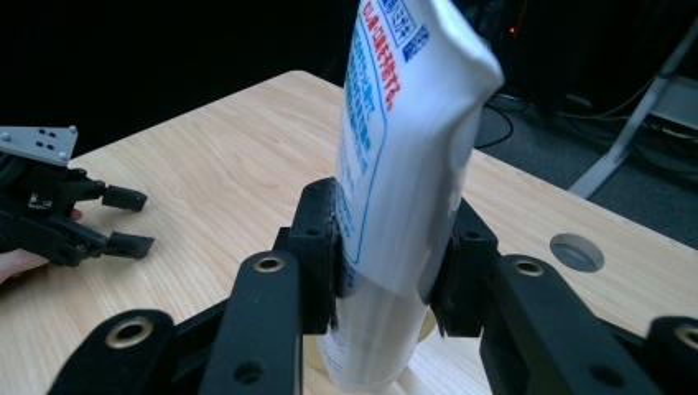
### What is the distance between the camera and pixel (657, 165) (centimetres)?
About 147.0 cm

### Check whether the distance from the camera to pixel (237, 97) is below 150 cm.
Yes

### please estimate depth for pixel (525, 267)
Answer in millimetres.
About 73 mm

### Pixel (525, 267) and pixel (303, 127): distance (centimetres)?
About 48.5 cm

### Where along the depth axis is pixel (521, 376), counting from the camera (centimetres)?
About 6.6 cm

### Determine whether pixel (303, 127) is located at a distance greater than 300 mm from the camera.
Yes

